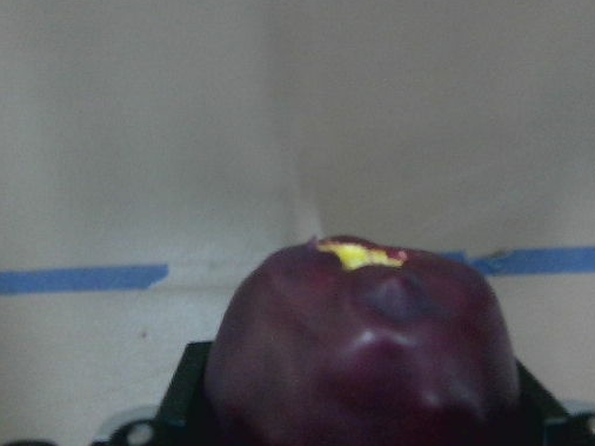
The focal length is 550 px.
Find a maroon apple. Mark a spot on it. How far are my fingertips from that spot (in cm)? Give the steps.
Where the fingertips would meet: at (342, 360), depth ≈ 16.0 cm
Maroon apple: at (353, 340), depth ≈ 13.7 cm
Ahead = object depth − fingertip depth = 13.7 − 16.0 = -2.3 cm
Right of the fingertips ≈ 0.1 cm
Down from the fingertips ≈ -1.3 cm
Total distance = √(ahead² + right² + down²) = √((-2.3)² + 0.1² + (-1.3)²) = 2.6 cm
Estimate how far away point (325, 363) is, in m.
0.132
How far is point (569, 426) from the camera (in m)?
0.103
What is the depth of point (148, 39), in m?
0.186
